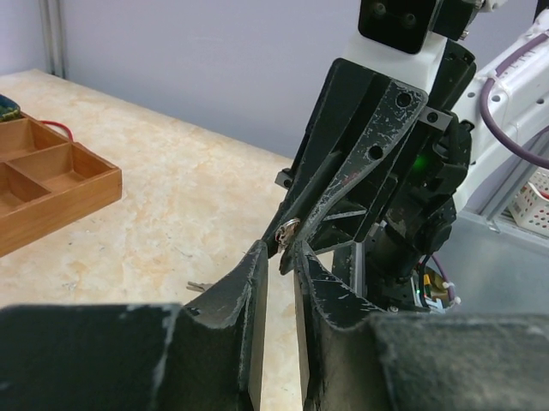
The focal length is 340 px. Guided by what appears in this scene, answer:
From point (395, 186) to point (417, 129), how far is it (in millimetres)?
37

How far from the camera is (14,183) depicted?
39.0cm

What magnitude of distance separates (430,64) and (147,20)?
2.187 feet

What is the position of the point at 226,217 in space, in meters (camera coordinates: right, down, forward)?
(-0.076, 0.016, 0.493)

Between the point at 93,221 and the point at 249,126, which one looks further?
the point at 249,126

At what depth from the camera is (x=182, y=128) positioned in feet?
2.224

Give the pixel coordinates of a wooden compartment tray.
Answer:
[60, 199]

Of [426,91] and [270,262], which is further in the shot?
[270,262]

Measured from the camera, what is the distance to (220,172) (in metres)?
0.586

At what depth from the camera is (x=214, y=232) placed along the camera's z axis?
1.500ft

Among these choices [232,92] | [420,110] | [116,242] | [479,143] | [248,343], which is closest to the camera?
[248,343]

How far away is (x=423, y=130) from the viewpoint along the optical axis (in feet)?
0.661

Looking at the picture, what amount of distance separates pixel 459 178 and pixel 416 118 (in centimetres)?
16.8

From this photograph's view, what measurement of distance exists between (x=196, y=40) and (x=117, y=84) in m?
0.226

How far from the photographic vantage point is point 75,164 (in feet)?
1.517

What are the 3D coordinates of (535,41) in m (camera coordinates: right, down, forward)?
(0.256, -0.164, 0.331)

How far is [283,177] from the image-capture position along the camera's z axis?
24.2 centimetres

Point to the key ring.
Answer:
(289,232)

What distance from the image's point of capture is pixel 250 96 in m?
0.697
